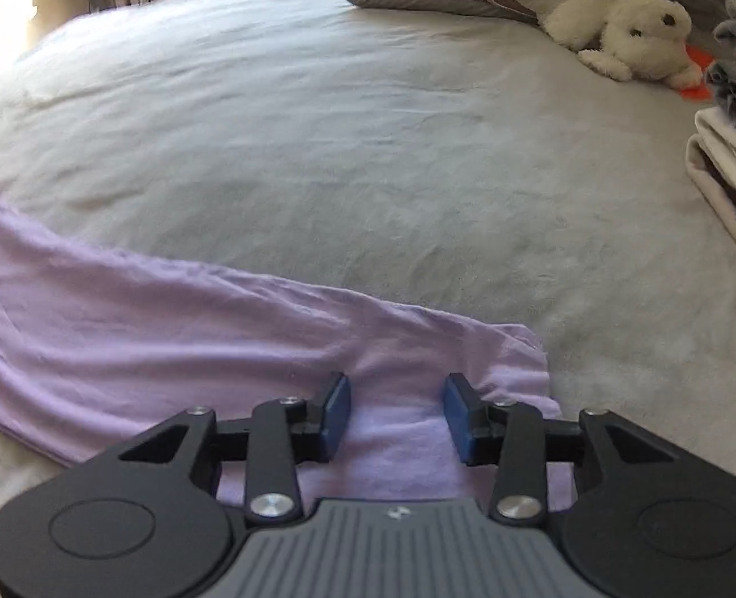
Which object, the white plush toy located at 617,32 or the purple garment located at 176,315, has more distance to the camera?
The white plush toy

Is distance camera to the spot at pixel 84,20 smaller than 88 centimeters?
No

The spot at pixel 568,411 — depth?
Around 14.3 centimeters

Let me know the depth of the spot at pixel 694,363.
Around 15.2 centimeters

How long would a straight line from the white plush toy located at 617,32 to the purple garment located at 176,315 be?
Around 56.2 centimeters

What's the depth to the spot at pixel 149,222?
Around 23.2 centimeters

